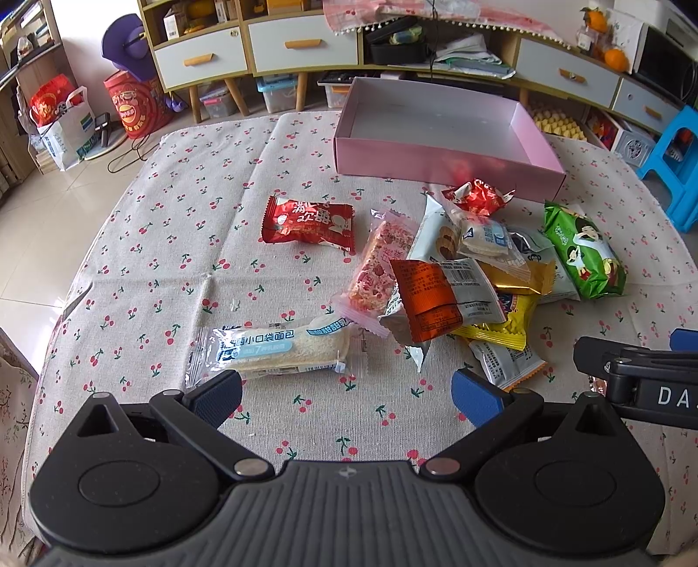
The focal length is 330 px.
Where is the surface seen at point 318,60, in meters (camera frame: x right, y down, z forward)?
(-0.094, -0.795, 0.884)

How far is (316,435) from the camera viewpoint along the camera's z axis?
18.9 cm

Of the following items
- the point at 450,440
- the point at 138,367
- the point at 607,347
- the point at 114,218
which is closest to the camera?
the point at 607,347

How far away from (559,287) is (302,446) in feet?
0.759

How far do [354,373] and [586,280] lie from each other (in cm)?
20.7

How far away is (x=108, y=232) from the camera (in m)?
0.309

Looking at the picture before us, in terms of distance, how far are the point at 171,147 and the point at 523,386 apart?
523 millimetres

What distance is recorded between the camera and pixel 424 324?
6.60 inches

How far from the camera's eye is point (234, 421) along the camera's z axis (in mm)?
196

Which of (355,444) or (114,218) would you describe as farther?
(114,218)

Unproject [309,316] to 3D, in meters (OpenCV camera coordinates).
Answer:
(-0.027, 0.015, 0.239)

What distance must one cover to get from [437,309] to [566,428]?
0.110 meters

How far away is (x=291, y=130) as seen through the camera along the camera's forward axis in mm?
389

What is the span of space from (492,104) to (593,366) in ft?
1.404

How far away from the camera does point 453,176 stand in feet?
0.998

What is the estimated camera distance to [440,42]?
849mm

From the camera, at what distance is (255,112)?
3.637 feet

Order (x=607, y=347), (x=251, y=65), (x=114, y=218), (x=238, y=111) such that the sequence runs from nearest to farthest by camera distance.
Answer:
1. (x=607, y=347)
2. (x=114, y=218)
3. (x=251, y=65)
4. (x=238, y=111)

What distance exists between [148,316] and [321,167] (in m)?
0.234

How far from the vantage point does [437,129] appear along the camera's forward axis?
1.258 feet

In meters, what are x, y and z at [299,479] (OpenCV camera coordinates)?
(-0.009, 0.036, 0.056)

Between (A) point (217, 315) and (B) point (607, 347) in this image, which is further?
(A) point (217, 315)

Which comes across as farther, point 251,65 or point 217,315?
point 251,65
